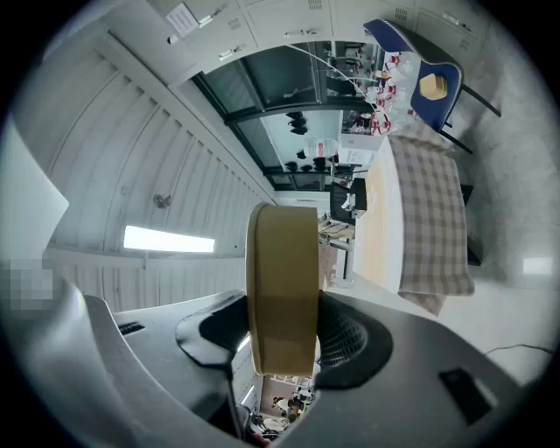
depth of the table at (385, 219)
Reply in plain English. -> That's 0.73 metres.
Find the distance between the surface at (266, 146) and the camera. Reply in plain English. -> The surface at (266, 146) sits about 3.23 metres away.
Quick one: depth of the surface at (230, 168)? Reply in plain English. -> Maybe 3.27 metres.
Distance from camera to the surface at (192, 200): does it exceed 5 metres? Reply YES or NO. -> NO
Looking at this photo, would you say the surface at (210, 138) is nearer to the camera than the surface at (298, 186)? Reply YES or NO. -> YES
Of the surface at (287, 122) and the surface at (332, 217), which has the smaller depth? Reply in plain English. -> The surface at (332, 217) is closer.
Give an estimate of the distance between the table at (385, 219) and the surface at (287, 122). Reply in plain English. -> Roughly 2.65 metres in a straight line.
